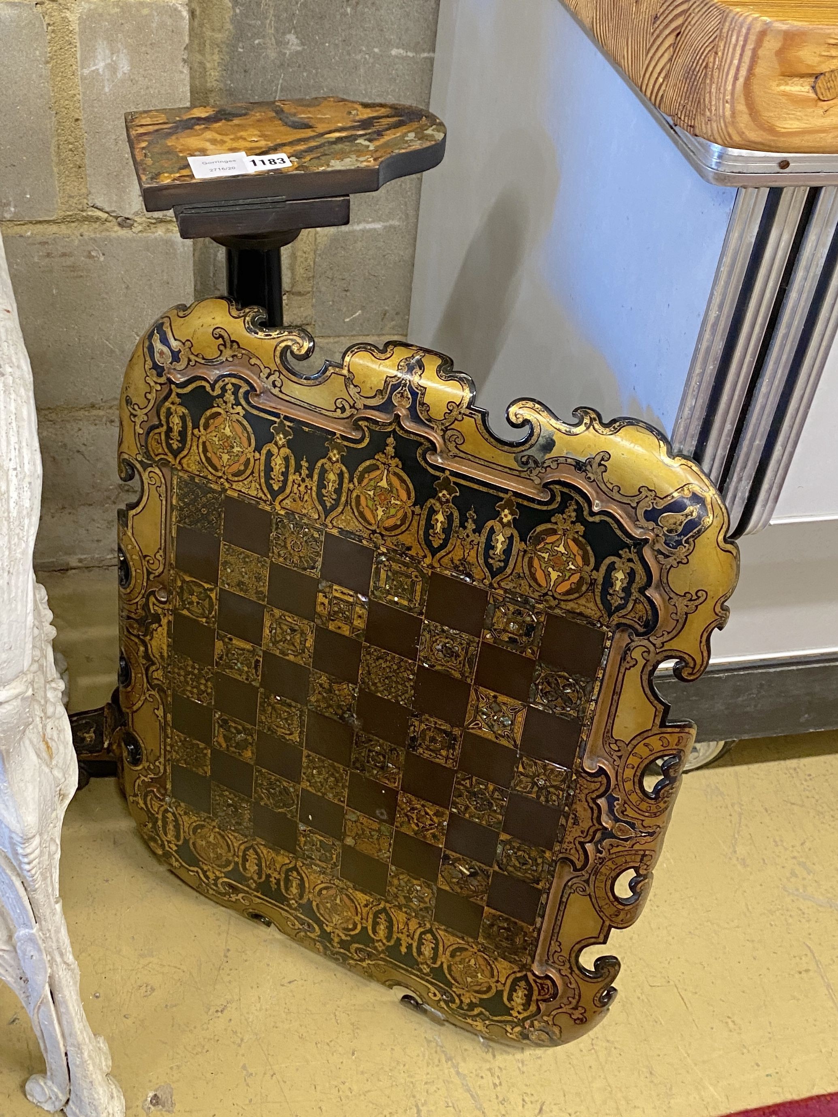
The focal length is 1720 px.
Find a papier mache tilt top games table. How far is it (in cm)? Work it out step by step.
Pixel: (390, 614)
Edges: (216, 112), (544, 1036)
Size in pixels = sqrt((544 - 216)^2 + (1036 - 112)^2) = 980 px
True size ≈ 96.3 cm
Distance from the camera = focal length * true size / size in pixels = 1720 * 96.3 / 980 = 169.0 cm
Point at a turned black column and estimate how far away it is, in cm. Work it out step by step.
Pixel: (257, 279)
Edges: (239, 248), (280, 325)
Size in pixels = sqrt((280 - 239)^2 + (325 - 248)^2) = 87 px
True size ≈ 9.1 cm
Distance from the camera = focal length * true size / size in pixels = 1720 * 9.1 / 87 = 179.9 cm
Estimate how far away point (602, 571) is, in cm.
156.4
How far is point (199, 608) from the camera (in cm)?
177.1
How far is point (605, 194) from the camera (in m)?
1.722
